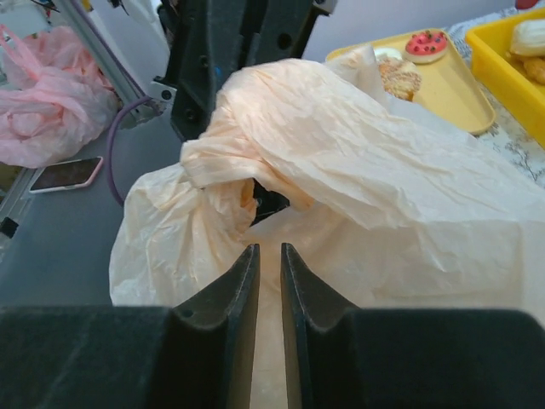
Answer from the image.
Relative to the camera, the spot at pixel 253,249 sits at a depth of 0.136 metres.
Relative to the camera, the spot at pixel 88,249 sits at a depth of 0.517 metres.
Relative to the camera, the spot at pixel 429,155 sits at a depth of 0.111 metres.
